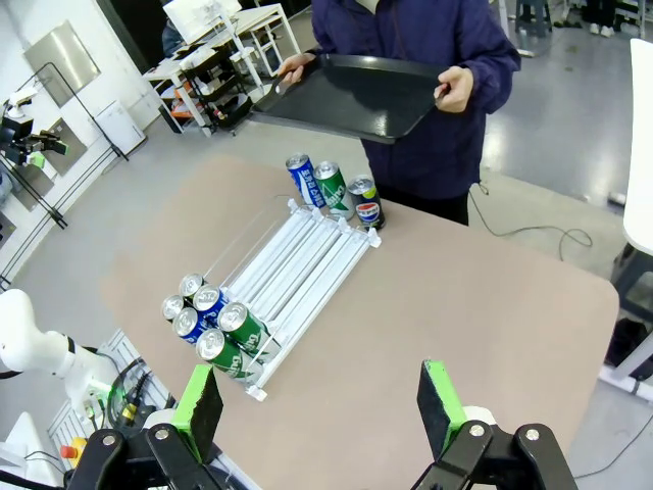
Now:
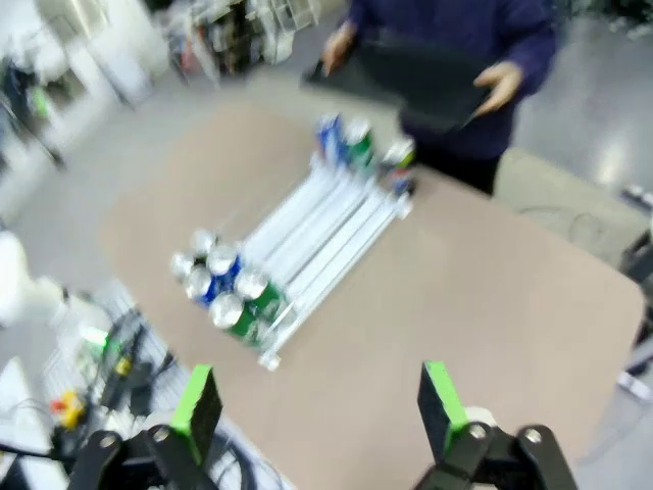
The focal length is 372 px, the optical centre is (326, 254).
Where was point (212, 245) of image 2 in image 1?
[199, 287]
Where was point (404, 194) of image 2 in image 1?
[375, 226]
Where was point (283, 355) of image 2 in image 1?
[270, 387]
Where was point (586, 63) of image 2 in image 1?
[562, 80]
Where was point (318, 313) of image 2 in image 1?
[301, 344]
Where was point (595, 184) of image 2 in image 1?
[580, 199]
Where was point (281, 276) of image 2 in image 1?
[264, 312]
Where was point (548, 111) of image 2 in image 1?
[529, 133]
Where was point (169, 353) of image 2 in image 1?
[171, 396]
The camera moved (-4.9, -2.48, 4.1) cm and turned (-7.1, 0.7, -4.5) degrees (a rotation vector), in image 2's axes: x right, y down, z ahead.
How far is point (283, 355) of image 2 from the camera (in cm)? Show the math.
In image 1: (270, 387)
Lens distortion: too large to triangulate
Depth ≈ 59.6 cm
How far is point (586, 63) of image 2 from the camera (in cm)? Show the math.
In image 1: (562, 80)
Lens distortion: too large to triangulate
Depth ≈ 202.4 cm
